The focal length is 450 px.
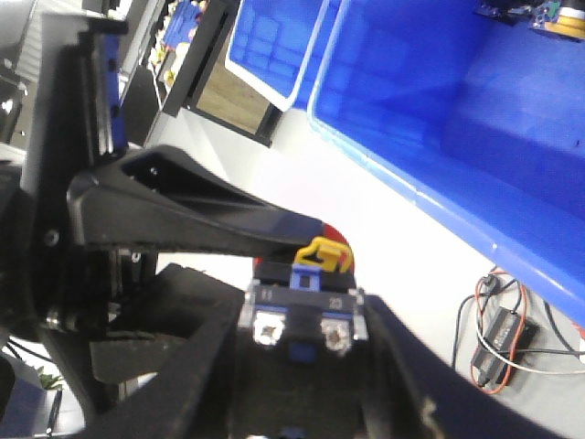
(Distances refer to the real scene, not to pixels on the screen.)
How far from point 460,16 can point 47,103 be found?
0.431 meters

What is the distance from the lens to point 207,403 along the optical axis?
0.260 feet

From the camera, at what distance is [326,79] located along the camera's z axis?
440 millimetres

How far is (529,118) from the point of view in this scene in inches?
16.07

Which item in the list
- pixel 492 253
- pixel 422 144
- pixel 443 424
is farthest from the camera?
pixel 422 144

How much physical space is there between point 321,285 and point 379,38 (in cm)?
37.9

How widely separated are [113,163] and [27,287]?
0.050 meters

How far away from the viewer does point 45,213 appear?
0.150 meters

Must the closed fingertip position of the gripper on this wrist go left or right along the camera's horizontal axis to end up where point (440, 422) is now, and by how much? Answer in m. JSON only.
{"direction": "right", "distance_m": 0.018}

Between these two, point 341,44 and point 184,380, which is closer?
point 184,380

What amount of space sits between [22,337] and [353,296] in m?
0.124

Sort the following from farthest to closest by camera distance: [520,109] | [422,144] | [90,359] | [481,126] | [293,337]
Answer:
[422,144], [481,126], [520,109], [90,359], [293,337]

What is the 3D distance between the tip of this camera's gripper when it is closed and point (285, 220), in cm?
4.4

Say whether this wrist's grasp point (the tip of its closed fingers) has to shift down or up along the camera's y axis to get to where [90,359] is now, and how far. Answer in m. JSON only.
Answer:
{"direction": "down", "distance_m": 0.026}

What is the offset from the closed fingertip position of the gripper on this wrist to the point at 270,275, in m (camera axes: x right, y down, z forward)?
(-0.008, -0.014, 0.005)

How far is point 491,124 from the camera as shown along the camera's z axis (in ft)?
1.462

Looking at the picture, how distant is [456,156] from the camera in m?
0.478

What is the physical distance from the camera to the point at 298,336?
97 millimetres

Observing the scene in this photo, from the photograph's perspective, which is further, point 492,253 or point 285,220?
point 492,253

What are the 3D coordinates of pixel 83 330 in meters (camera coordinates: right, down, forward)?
(-0.073, 0.043, 0.162)

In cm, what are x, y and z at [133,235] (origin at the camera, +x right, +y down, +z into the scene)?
(-4.9, 0.8, 14.3)

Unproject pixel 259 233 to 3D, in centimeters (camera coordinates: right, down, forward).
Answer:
(-1.0, 0.8, 13.9)

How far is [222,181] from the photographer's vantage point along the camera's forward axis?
169mm

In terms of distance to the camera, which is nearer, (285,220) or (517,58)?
(285,220)

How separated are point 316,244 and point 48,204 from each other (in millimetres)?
90

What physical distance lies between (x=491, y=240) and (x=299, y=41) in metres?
0.741

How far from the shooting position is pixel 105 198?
14.0 cm
